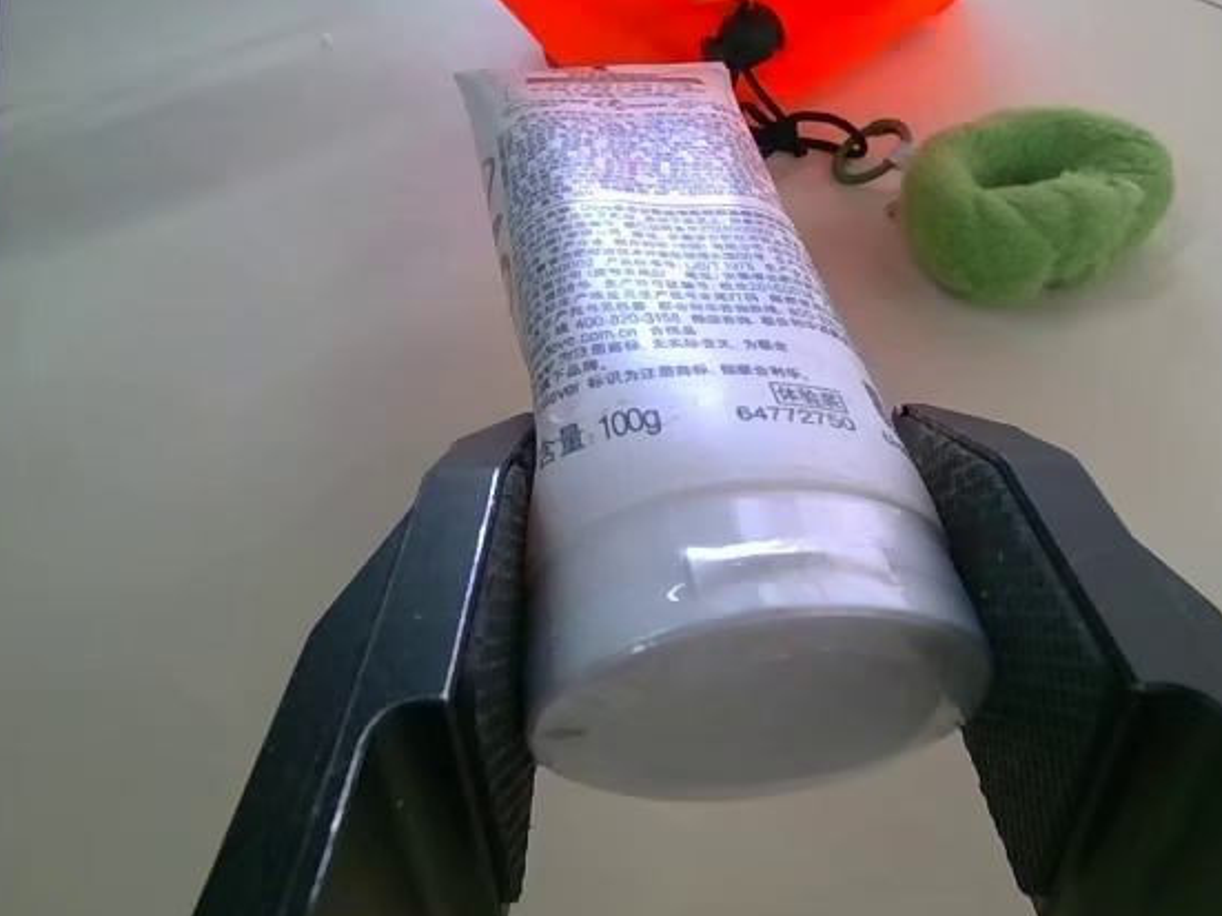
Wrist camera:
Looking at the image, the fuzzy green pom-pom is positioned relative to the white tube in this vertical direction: up.
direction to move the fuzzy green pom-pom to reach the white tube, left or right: left
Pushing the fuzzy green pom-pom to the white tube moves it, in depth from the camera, closer
